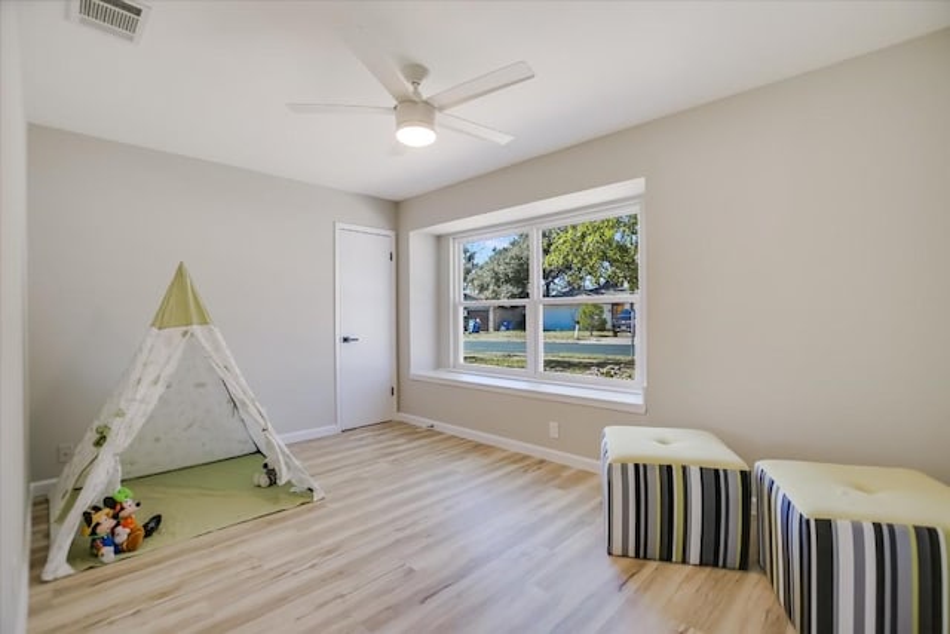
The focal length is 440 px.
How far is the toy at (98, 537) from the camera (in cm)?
219.3
